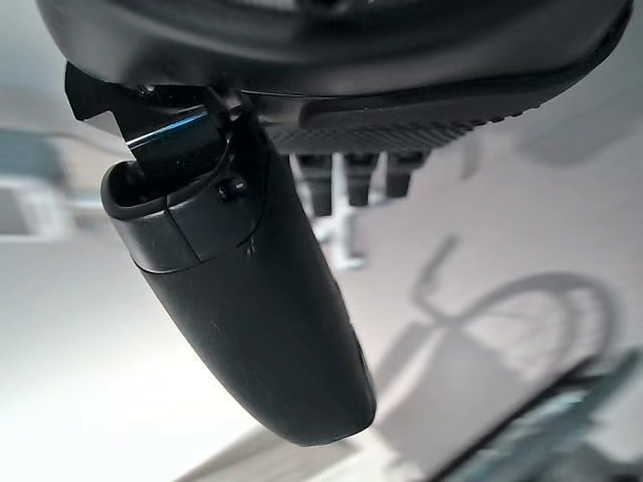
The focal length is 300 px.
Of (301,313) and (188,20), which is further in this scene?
(301,313)

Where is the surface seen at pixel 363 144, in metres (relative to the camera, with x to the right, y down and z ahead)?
(0.011, -0.028, 0.080)

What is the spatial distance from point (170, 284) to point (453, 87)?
67 mm

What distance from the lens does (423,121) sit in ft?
0.215

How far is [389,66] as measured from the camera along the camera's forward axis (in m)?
0.050

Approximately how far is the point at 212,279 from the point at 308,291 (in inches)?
0.80

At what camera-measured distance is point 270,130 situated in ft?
0.222

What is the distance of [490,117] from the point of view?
65 mm

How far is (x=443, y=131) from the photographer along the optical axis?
0.073 metres

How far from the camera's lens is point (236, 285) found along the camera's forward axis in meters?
0.062

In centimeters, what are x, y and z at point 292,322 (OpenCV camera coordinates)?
(-0.6, 1.6, 6.8)

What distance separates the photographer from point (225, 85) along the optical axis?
5.1cm

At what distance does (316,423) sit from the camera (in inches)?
2.95

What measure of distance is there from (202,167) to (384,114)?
0.124 feet

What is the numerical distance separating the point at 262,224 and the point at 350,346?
0.042 meters

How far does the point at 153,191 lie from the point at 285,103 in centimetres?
3.1

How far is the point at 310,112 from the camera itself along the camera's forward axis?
62 millimetres

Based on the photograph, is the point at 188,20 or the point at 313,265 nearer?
the point at 188,20

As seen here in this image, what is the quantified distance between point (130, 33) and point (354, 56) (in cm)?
3.1

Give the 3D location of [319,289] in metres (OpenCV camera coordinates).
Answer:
(0.000, 0.009, 0.069)
